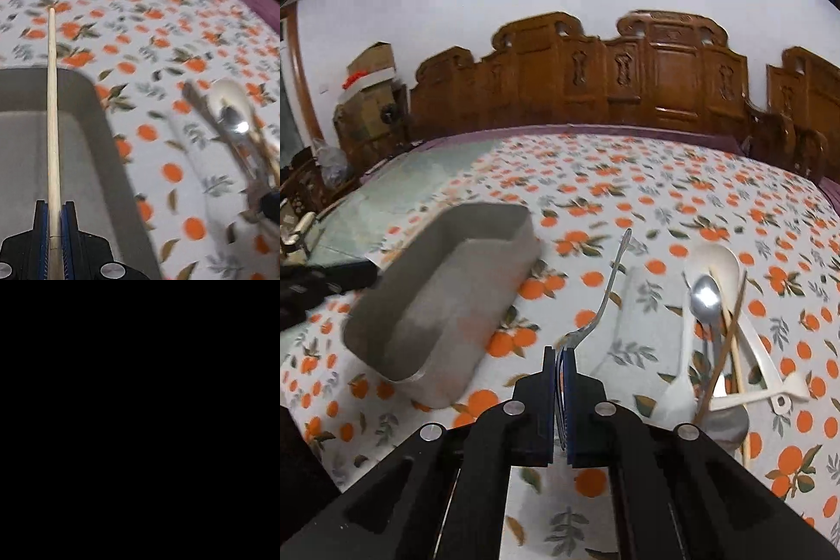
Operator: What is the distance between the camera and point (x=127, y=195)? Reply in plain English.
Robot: 8.0 inches or so.
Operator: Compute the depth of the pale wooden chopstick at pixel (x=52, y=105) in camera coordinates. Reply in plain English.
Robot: 6.1 inches from the camera.
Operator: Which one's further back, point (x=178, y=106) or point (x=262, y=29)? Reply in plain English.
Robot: Point (x=262, y=29) is deeper.
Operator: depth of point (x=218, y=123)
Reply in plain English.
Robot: That's 13.8 inches.
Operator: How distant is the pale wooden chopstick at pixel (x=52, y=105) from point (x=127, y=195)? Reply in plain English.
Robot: Roughly 3.2 inches.
